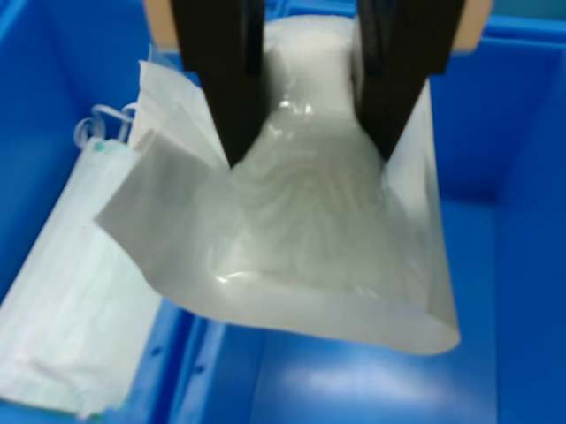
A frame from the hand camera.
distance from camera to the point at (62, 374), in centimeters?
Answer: 28.0 centimeters
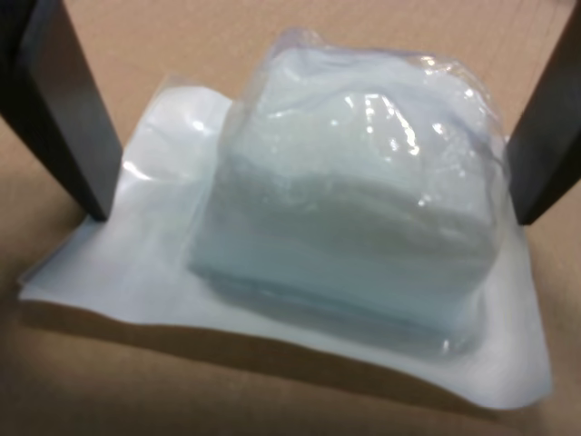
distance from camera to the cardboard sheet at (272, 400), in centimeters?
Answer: 8.7 centimeters
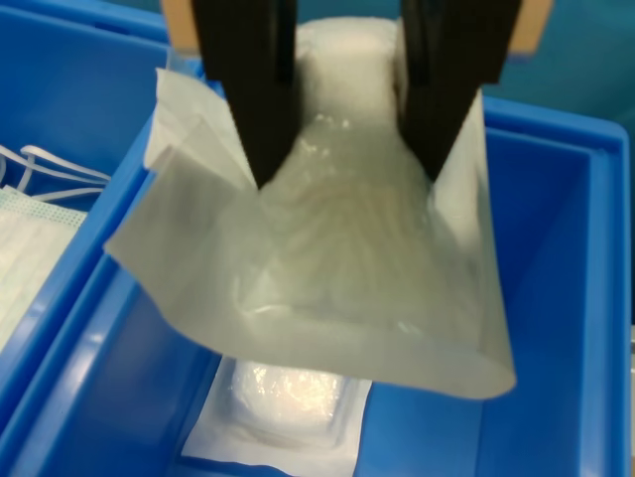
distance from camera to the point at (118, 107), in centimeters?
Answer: 28.8 centimeters
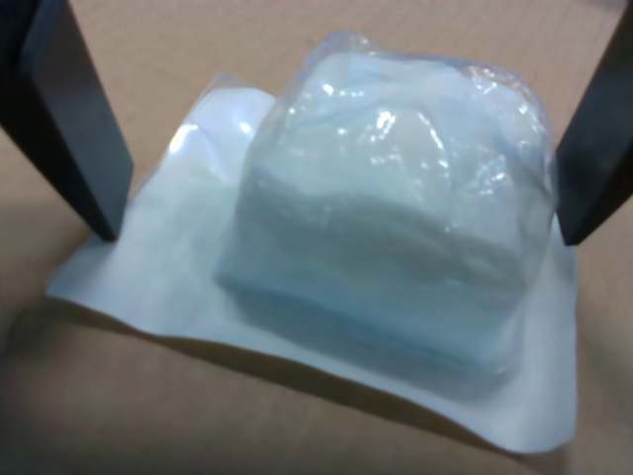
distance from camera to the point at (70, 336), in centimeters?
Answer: 9.9 centimeters
